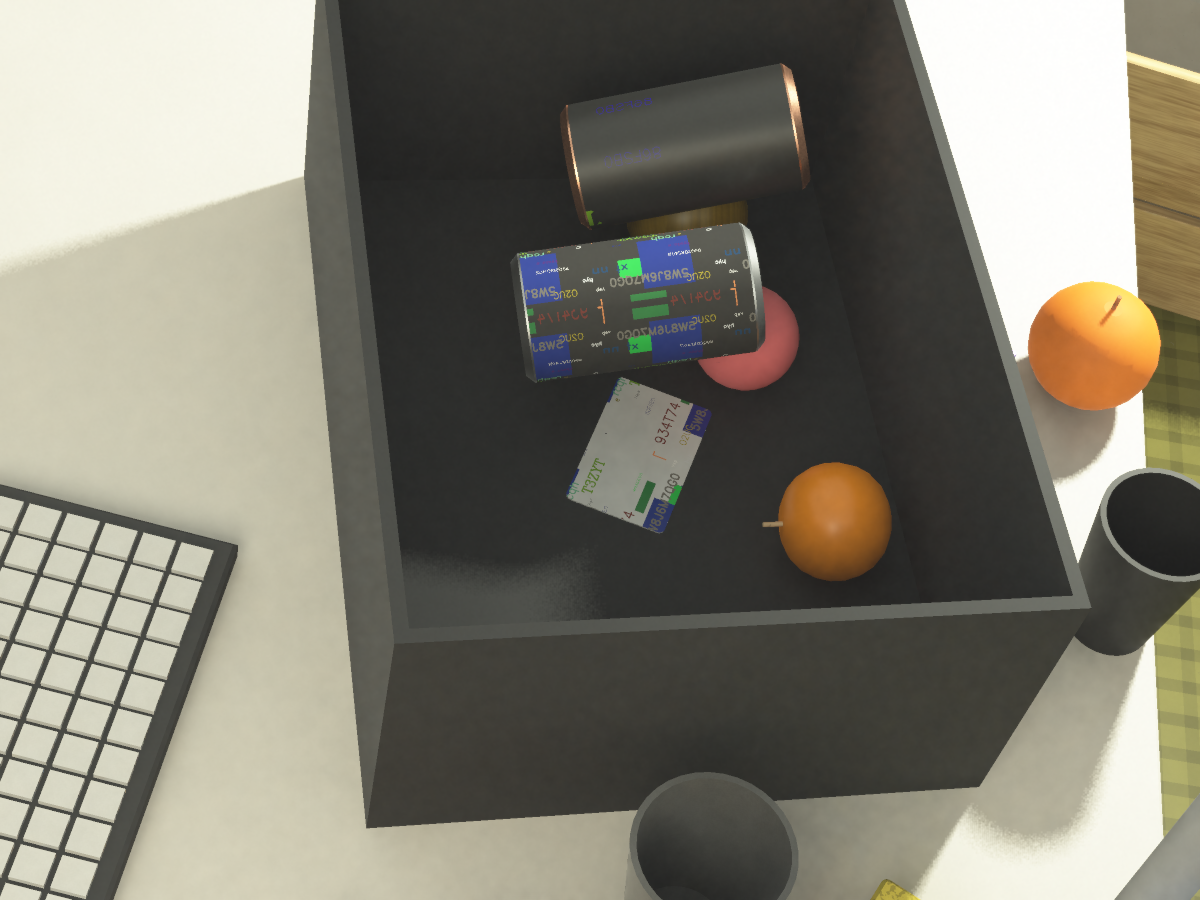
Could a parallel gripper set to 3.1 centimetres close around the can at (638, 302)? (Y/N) N
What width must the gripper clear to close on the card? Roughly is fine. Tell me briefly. The card measures 5 centimetres across.
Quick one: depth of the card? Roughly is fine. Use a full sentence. The distance between the lens and the card is 119 centimetres.
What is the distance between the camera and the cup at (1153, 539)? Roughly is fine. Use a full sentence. The picture puts the cup at (1153, 539) at a depth of 116 centimetres.
